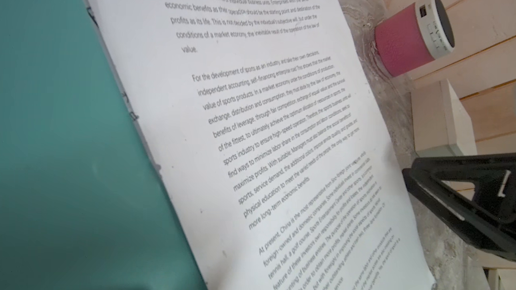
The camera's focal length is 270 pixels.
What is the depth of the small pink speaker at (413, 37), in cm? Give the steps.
Real size ≈ 5.9 cm
Endpoints: (401, 10), (425, 63)
Apparent size = √((425 − 401)² + (63 − 10)²) = 58 px
Depth = focal length × real size ÷ apparent size = 270 × 5.9 ÷ 58 = 27.5 cm
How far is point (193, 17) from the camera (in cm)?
13.8
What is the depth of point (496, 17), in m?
0.346
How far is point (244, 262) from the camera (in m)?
0.127
